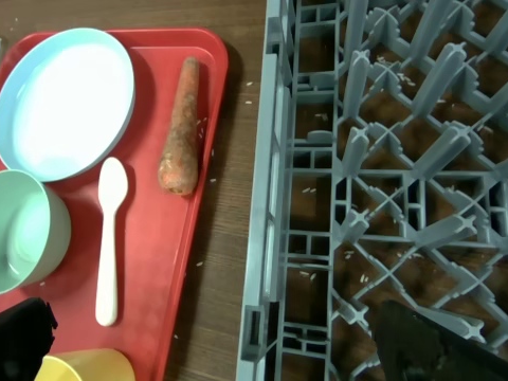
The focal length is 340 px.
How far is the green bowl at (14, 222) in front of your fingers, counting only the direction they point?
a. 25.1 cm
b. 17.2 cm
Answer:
a.
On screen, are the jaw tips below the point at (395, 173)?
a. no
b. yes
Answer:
b.
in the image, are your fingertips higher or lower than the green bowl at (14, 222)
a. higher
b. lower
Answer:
b.
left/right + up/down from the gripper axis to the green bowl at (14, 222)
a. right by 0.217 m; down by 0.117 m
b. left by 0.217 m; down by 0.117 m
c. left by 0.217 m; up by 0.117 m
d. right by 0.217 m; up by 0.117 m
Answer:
b.
